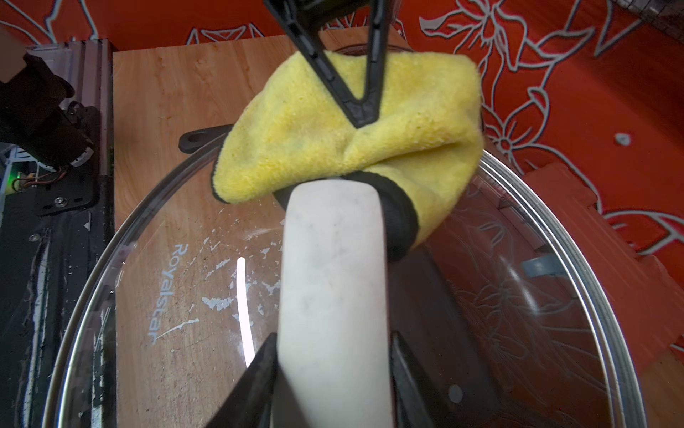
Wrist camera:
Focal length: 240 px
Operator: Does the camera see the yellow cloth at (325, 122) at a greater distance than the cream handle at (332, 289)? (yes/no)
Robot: Yes
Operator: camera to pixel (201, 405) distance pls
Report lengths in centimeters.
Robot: 26.2 centimeters
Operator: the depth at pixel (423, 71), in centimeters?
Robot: 13.3 centimeters
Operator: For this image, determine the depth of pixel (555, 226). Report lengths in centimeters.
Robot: 17.6 centimeters
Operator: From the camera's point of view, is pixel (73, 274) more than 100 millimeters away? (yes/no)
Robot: Yes
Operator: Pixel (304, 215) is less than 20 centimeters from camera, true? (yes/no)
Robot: Yes
